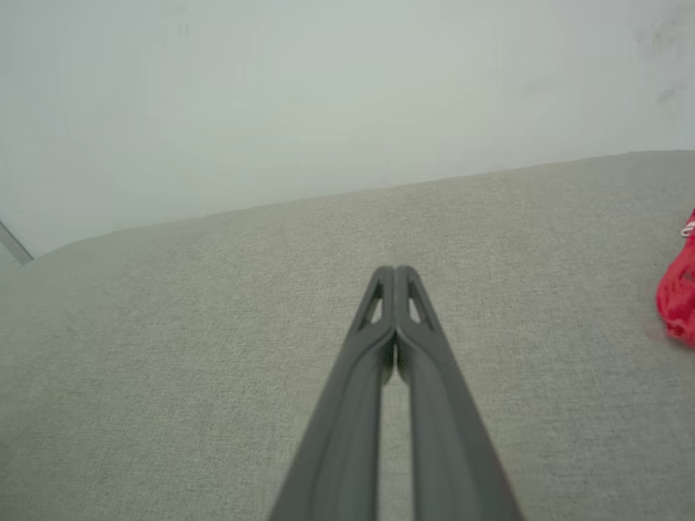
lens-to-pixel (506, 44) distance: 51 centimetres.
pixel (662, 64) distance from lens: 47 centimetres.
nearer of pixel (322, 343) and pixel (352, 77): Pixel (322, 343).
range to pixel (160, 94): 68 centimetres.
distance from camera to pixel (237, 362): 29 centimetres.
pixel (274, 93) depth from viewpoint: 63 centimetres.
